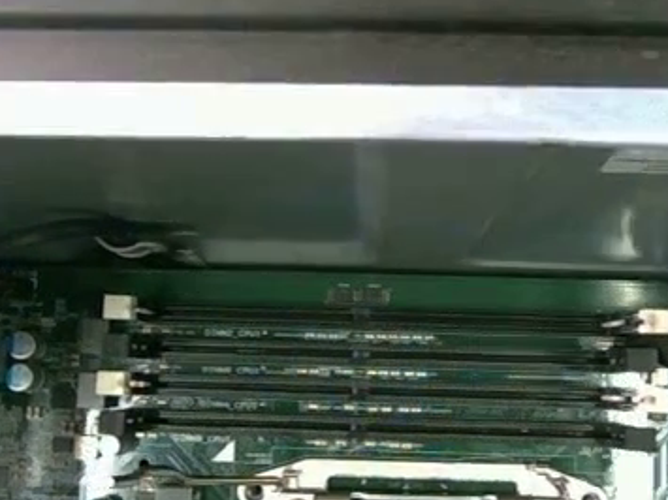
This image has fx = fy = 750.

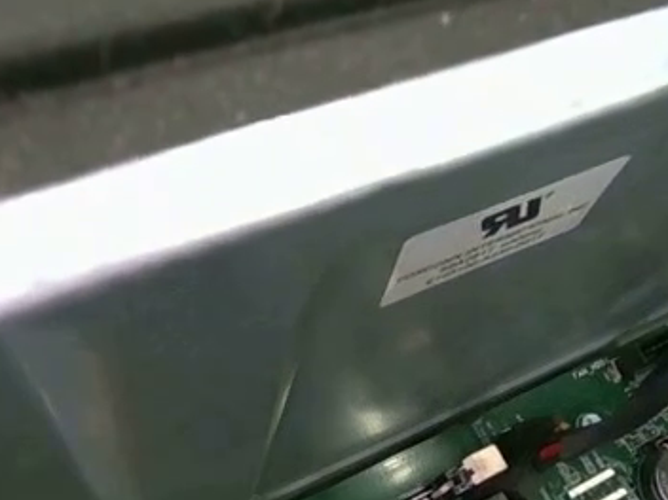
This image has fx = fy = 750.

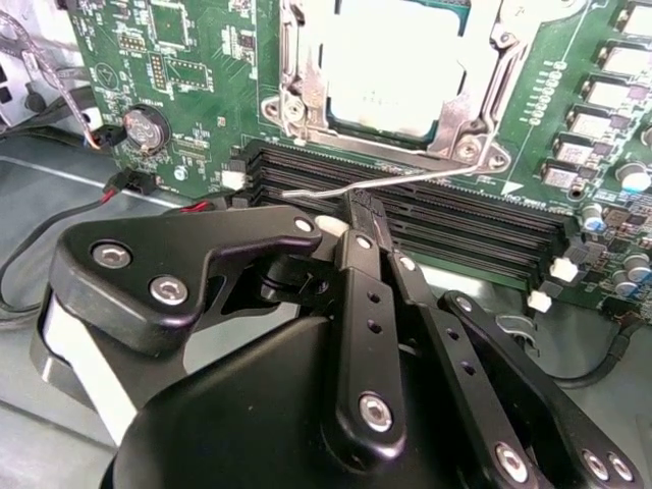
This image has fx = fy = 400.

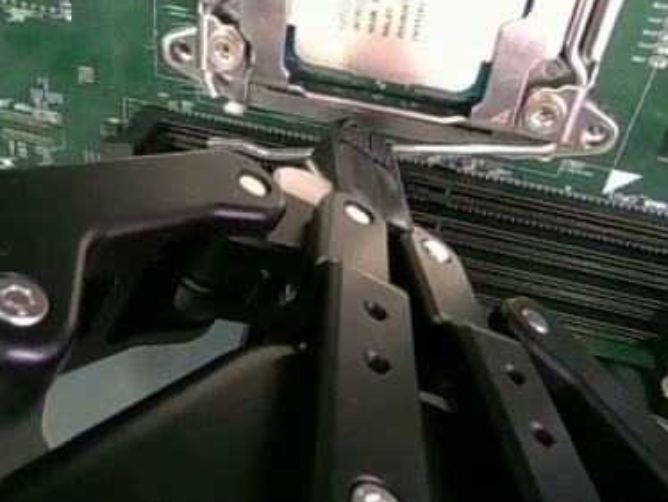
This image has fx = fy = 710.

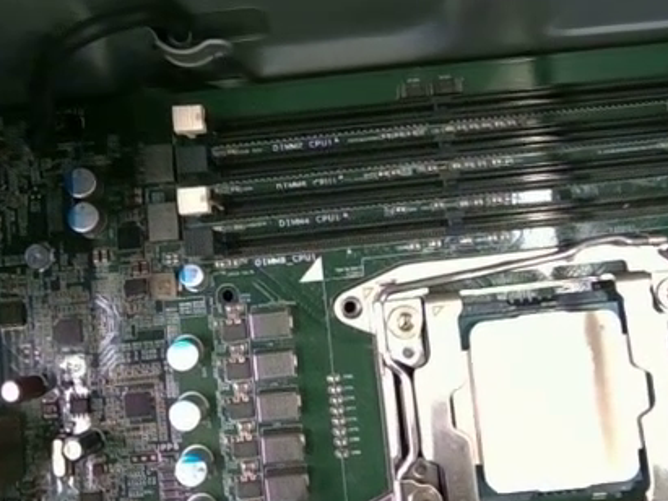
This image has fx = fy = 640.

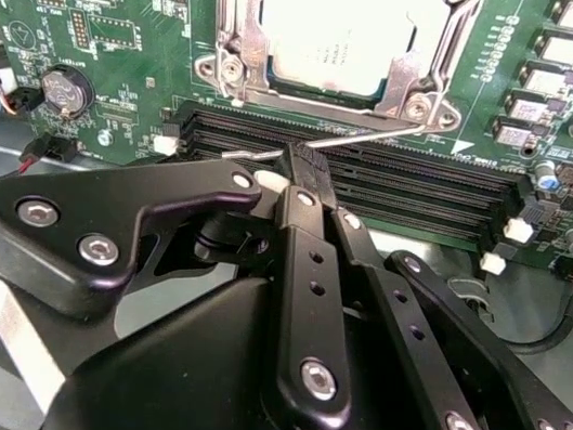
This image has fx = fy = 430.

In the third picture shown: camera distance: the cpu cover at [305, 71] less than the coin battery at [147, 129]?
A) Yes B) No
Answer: A) Yes
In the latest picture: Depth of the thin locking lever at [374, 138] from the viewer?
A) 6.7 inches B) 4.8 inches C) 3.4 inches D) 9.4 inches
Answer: A) 6.7 inches
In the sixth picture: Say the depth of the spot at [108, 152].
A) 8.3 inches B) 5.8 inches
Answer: A) 8.3 inches
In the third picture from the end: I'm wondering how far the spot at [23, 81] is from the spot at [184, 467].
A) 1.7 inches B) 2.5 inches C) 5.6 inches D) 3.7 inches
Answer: C) 5.6 inches
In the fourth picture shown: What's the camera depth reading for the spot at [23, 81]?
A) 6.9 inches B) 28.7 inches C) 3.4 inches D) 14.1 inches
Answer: A) 6.9 inches
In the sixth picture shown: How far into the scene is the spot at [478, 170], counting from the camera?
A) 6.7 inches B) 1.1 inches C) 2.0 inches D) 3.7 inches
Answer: A) 6.7 inches
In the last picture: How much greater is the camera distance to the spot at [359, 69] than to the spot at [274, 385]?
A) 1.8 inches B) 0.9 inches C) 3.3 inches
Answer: C) 3.3 inches
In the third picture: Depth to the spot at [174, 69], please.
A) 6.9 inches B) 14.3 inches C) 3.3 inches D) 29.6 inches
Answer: A) 6.9 inches
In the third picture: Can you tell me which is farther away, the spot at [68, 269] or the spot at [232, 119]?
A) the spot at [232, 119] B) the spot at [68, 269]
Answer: A) the spot at [232, 119]
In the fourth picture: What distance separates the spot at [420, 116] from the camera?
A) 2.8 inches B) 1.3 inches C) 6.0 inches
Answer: C) 6.0 inches
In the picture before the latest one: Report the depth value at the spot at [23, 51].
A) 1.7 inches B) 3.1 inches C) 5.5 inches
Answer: C) 5.5 inches
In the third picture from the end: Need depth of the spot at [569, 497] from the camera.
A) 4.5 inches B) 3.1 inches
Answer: B) 3.1 inches
